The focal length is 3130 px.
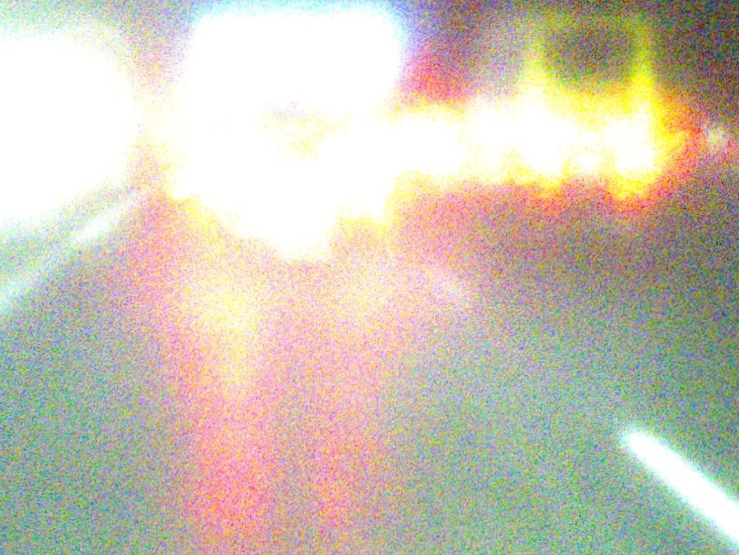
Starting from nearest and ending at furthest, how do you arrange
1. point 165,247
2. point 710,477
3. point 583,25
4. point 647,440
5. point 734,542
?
1. point 734,542
2. point 710,477
3. point 647,440
4. point 165,247
5. point 583,25

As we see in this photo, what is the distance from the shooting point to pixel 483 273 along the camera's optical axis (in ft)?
95.3

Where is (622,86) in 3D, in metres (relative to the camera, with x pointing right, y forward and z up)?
(5.62, 69.56, 4.22)

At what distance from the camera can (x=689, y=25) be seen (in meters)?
69.6

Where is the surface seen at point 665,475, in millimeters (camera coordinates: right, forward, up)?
(1321, 14053, -879)

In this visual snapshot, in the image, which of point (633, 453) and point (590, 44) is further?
point (590, 44)

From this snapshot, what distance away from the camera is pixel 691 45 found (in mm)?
69751

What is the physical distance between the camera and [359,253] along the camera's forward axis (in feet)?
94.8

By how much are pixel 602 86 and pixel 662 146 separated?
189 centimetres

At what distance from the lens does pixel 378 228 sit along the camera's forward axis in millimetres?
29060

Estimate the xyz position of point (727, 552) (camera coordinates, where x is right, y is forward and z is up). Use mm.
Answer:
(1345, 11838, -1023)

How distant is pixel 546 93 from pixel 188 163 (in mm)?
41253

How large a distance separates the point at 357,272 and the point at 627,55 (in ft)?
135

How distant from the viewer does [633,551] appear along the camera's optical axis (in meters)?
11.4

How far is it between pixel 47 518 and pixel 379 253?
57.1 feet

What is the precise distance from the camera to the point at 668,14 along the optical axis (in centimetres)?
6966

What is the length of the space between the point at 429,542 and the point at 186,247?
1786 cm

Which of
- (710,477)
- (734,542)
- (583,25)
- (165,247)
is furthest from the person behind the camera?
(583,25)

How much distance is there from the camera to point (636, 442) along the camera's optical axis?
14.9 meters

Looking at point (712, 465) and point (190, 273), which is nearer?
point (712, 465)

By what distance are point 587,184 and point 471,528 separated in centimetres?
5799

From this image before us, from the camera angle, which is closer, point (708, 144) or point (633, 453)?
point (633, 453)

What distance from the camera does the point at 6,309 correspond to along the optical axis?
2428 cm
